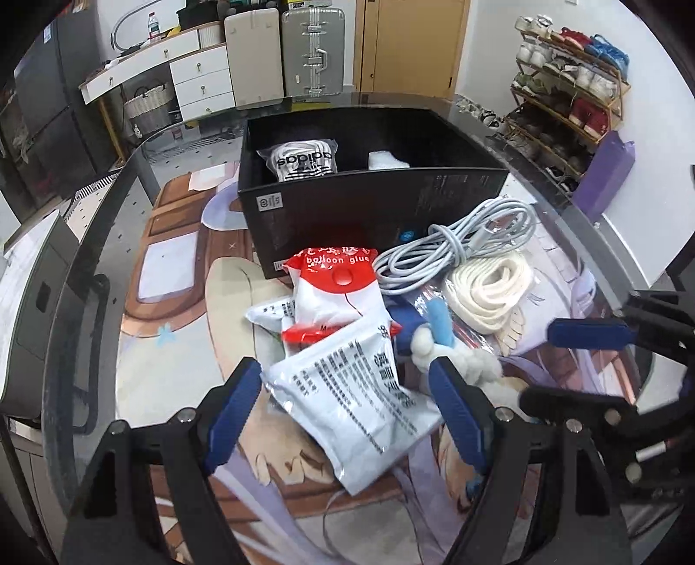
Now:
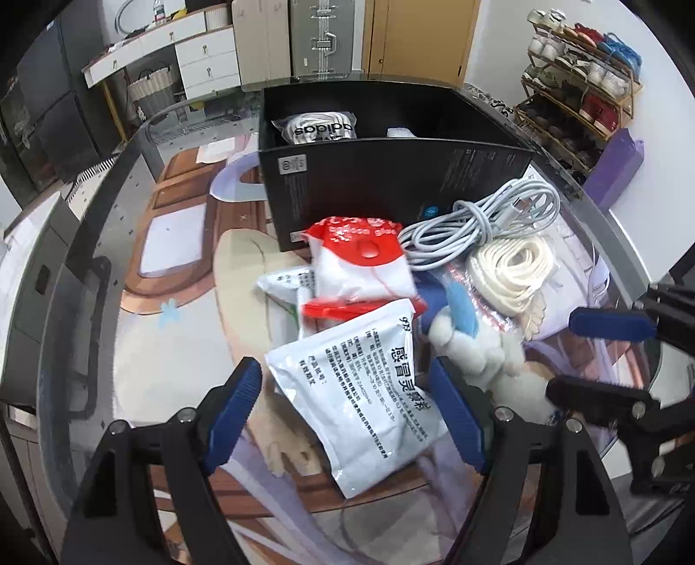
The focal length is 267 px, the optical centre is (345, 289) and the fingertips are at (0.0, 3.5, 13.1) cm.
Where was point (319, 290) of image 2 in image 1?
[298, 318]
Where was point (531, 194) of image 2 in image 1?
[505, 213]
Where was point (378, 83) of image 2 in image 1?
[359, 110]
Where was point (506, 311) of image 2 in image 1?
[481, 330]
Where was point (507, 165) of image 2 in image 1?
[481, 186]
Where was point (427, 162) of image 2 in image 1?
[401, 190]
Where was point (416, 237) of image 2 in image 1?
[392, 261]
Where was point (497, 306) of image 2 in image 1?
[472, 325]
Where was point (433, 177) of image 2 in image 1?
[407, 203]
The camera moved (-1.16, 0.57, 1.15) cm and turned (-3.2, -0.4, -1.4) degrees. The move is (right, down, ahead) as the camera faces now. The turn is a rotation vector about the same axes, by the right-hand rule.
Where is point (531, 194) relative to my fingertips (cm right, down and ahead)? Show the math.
Match in image 1: (505, 213)
Lens distortion: too large to triangulate
Depth by eye ≈ 13.2 cm
Right of the camera ≈ 11.8 cm
Down from the camera ≈ -6.1 cm
From the fingertips = (right, down, depth) - fingertips = (11.8, -6.1, 13.2) - (0.0, 3.5, 13.1) = (11.8, -9.6, 0.1) cm
Between the fingers? no
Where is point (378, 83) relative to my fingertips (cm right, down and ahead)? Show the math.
Match in image 1: (359, 110)
Lens distortion: too large to triangulate
Depth by eye ≈ 17.6 cm
Right of the camera ≈ 2.7 cm
Down from the camera ≈ -17.4 cm
From the fingertips = (right, down, depth) - fingertips = (2.7, -17.4, 17.6) - (0.0, 3.5, 13.1) = (2.7, -20.9, 4.5) cm
Between the fingers? no
